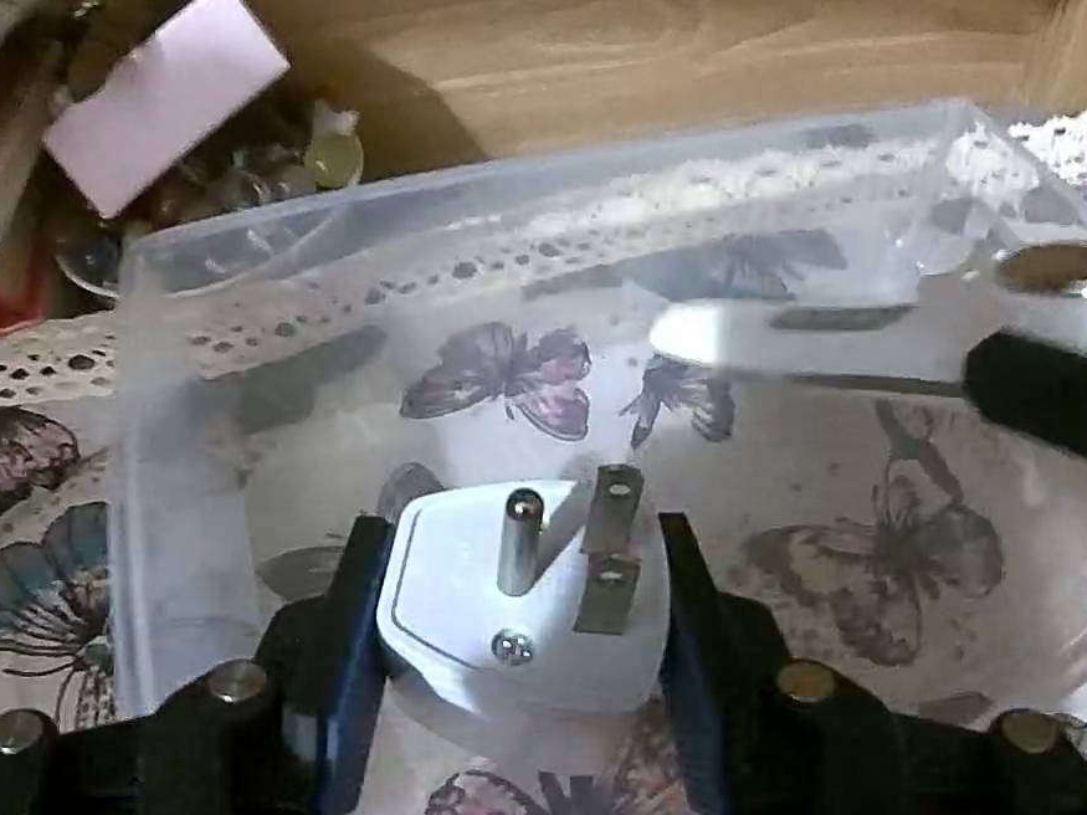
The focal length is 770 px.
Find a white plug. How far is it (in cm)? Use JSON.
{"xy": [512, 600], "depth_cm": 9.6}
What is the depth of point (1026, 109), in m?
0.34
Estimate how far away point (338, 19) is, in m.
0.26
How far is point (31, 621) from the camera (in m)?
0.16
